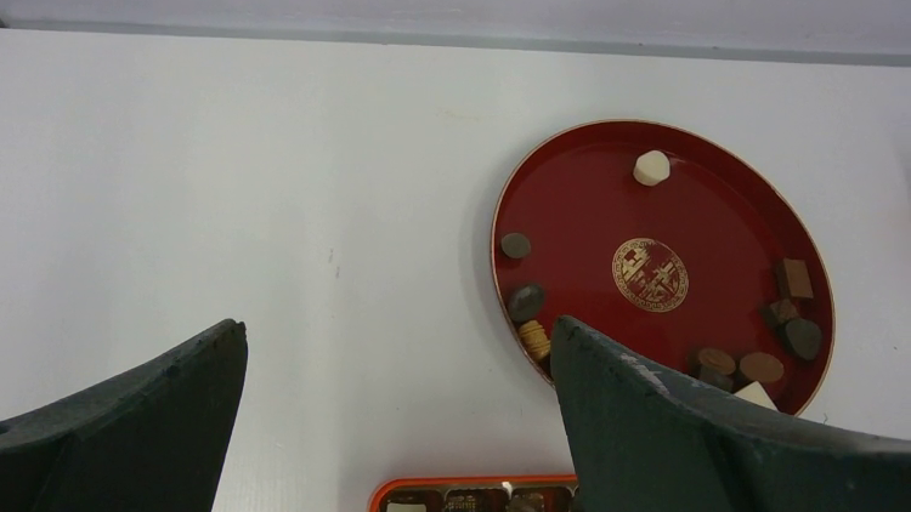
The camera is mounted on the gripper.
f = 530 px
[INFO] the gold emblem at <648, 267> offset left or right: 22.0 centimeters right
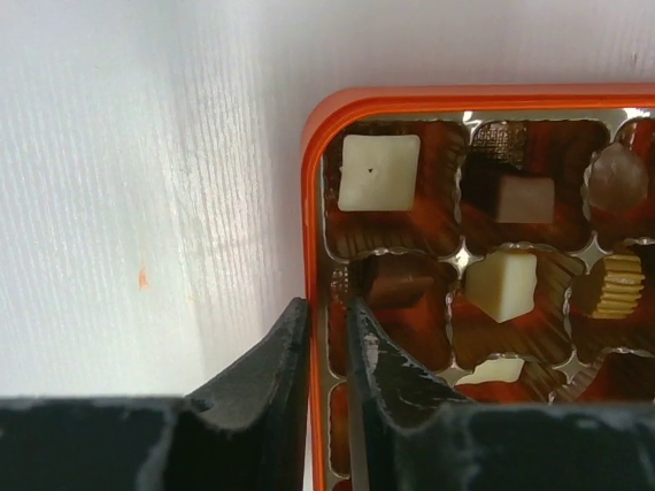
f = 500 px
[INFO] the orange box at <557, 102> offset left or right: 6.6 centimeters right
